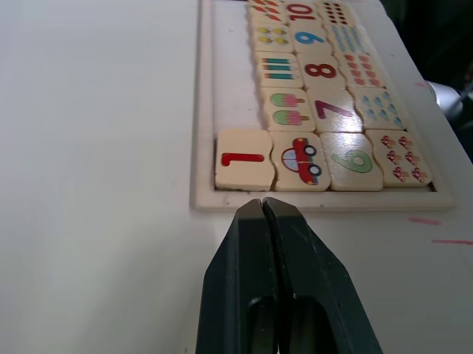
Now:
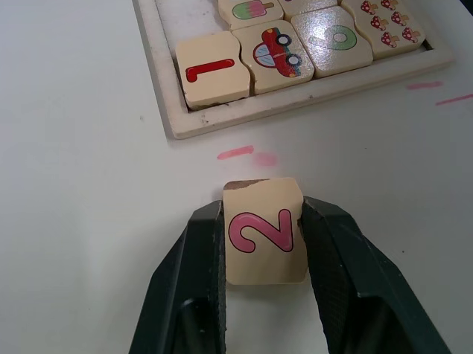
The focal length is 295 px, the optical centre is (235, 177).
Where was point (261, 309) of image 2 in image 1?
out of view
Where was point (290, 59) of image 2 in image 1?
[312, 169]
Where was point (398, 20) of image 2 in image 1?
[410, 159]
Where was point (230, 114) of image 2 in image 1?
hidden
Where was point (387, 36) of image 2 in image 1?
[399, 170]
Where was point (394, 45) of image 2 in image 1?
[403, 180]
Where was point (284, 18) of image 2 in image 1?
[314, 132]
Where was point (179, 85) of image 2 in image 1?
[212, 165]
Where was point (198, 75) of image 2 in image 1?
[231, 161]
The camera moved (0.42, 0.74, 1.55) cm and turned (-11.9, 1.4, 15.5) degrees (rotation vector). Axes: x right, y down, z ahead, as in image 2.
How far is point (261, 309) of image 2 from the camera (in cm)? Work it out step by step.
Same point in image 1: out of view, so can't triangulate
Depth by eye: about 9.3 cm
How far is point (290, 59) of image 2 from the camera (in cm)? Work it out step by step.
Same point in image 1: (312, 169)
Lens distortion: small
Without the rotation = (312, 169) rotated by (11.9, -1.4, -15.5) degrees = (293, 87)
Shift in y = 87 - 59 = 28 px
Pixels from centre = 87 - 177 = -90 px
Depth = (focal length * move down - pixels from centre * move ahead) / shift = (295 * 0.74 - (-90) * 1.55) / 28 = (218.3 - (-139.5)) / 28 = 357.8 / 28 = 12.8 cm
